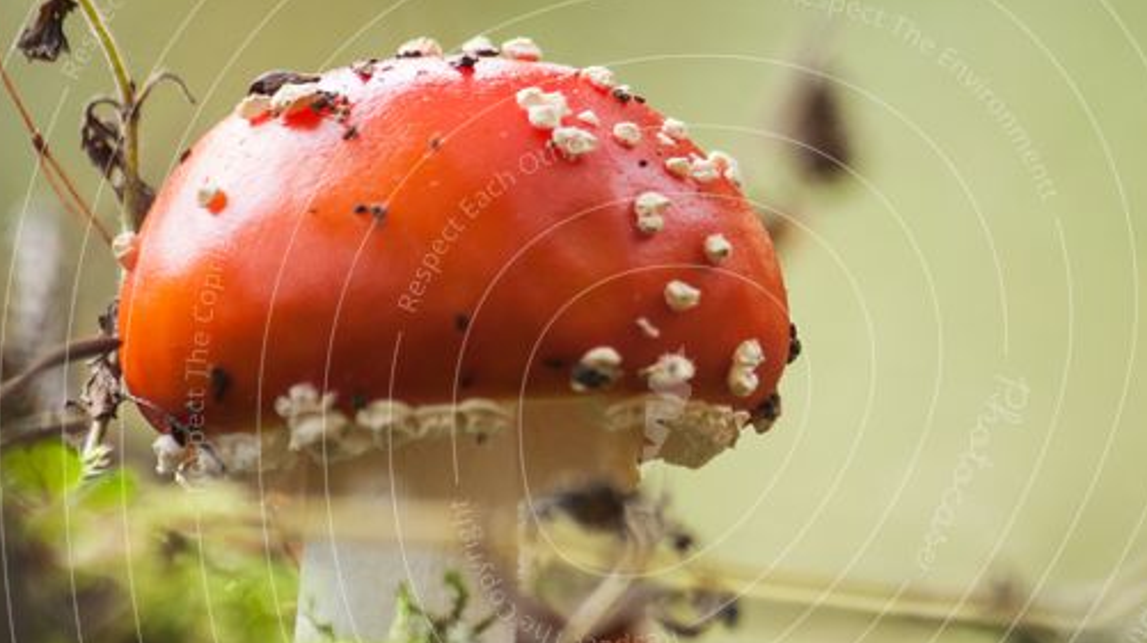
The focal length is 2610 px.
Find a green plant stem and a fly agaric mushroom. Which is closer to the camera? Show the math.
Green plant stem: pixel (111, 58), depth ≈ 29.6 cm
Fly agaric mushroom: pixel (445, 305), depth ≈ 26.5 cm
Compare the depths: 26.5 < 29.6
Answer: fly agaric mushroom
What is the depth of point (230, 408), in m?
0.27
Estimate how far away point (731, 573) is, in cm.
30.1
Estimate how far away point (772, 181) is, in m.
0.30
